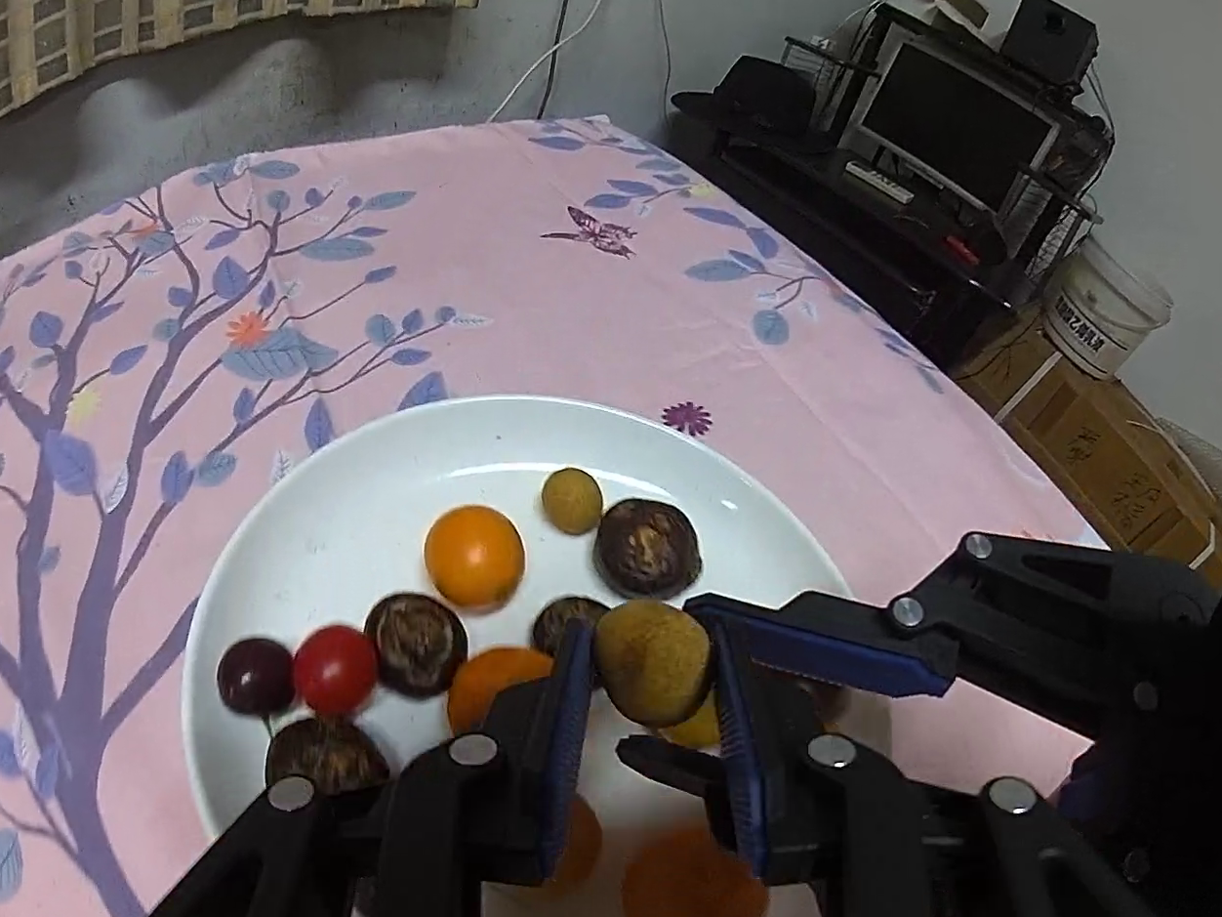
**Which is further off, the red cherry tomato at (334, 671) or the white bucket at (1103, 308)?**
the white bucket

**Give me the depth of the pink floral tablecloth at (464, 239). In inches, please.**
15.0 in

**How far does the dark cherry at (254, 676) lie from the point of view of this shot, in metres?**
0.156 m

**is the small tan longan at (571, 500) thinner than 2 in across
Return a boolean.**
true

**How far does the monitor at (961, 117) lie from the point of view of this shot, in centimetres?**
102.6 cm

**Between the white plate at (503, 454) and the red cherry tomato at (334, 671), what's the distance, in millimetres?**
127 mm

